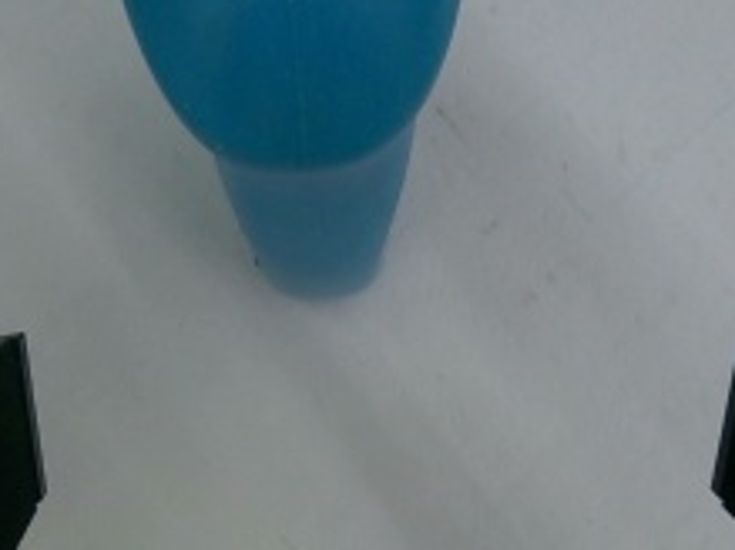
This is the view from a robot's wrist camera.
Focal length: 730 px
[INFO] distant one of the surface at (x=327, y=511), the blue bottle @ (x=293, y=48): the surface at (x=327, y=511)
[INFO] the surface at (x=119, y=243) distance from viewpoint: 249 millimeters
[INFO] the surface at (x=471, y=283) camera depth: 251 millimeters
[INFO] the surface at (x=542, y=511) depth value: 238 millimeters
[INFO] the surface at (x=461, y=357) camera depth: 246 millimeters
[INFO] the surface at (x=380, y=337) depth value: 246 millimeters
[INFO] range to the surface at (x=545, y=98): 264 millimeters
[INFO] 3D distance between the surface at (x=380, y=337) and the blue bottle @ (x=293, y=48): 160 millimeters
